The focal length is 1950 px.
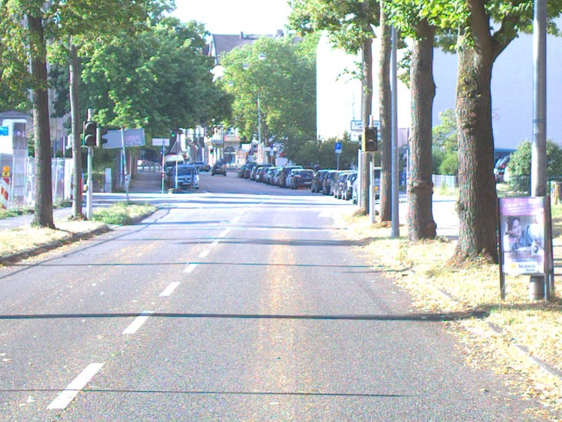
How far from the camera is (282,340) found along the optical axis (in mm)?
18845

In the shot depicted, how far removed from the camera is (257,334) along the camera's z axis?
775 inches

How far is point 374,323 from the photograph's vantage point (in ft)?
69.1

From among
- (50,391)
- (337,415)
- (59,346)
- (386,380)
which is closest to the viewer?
(337,415)

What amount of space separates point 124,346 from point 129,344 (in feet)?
0.22

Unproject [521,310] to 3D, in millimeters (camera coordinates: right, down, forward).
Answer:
(2712, 1114, 21891)

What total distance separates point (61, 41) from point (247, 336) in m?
29.1

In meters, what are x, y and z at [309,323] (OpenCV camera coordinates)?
(0.31, 1.20, 20.99)

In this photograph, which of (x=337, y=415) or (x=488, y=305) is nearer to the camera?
(x=337, y=415)

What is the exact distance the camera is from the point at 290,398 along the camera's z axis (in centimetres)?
1380

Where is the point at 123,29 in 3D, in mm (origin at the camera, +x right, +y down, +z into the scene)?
(-3985, -4547, 49143)

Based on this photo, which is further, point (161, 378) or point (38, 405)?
point (161, 378)

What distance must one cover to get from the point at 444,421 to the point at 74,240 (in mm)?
32762

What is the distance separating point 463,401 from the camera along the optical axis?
13710 mm

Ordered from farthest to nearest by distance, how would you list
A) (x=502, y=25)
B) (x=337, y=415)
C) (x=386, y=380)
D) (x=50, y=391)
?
(x=502, y=25) → (x=386, y=380) → (x=50, y=391) → (x=337, y=415)

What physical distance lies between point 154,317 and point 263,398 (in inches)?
314

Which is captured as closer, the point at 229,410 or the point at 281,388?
the point at 229,410

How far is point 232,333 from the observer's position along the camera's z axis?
64.9ft

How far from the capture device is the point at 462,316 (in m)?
22.0

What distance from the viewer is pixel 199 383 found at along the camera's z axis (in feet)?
48.7

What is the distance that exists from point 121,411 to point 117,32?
36.7 meters

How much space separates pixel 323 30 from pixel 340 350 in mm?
48290

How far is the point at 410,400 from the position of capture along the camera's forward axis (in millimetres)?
13747
